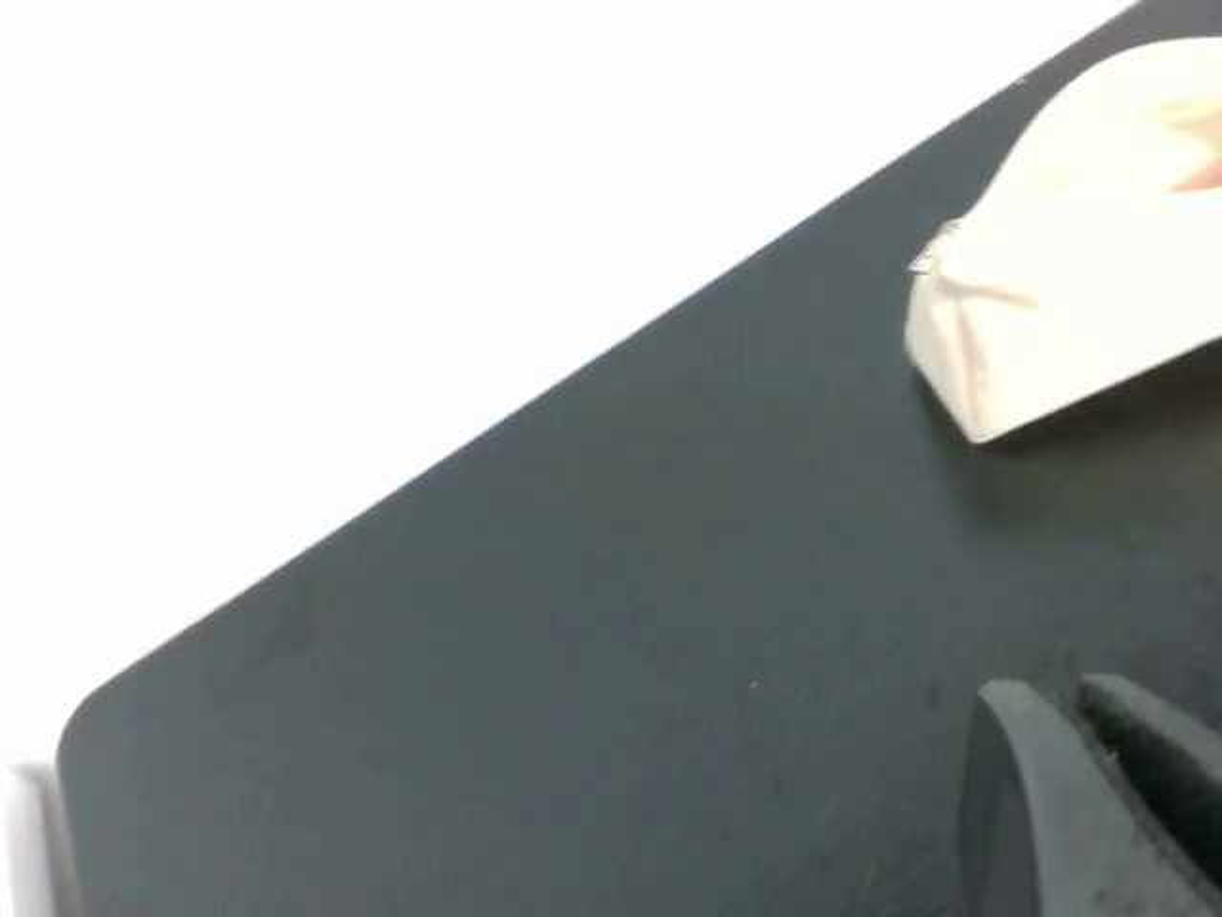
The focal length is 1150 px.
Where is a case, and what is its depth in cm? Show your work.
Position in the image: (1079, 287)
Edge pixels: (1031, 122), (1143, 371)
Size in pixels = sqrt((1143 - 1031)^2 + (371 - 122)^2) = 273 px
Real size: about 10.5 cm
Distance = focal length * real size / size in pixels = 1150 * 10.5 / 273 = 44.2 cm
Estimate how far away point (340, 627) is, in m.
0.566
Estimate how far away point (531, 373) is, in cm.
63.1
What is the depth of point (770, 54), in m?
0.584
